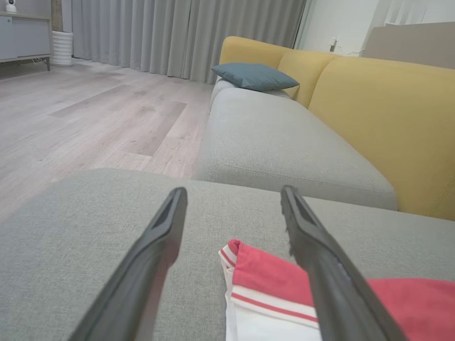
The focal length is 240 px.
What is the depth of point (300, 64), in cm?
186.2
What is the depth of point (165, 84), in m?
2.955
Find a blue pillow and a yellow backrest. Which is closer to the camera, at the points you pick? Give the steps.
Blue pillow: at (255, 77), depth ≈ 160.6 cm
Yellow backrest: at (447, 126), depth ≈ 60.1 cm
Depths: 60.1 < 160.6
Closer to the camera: yellow backrest
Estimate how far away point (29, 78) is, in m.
2.086
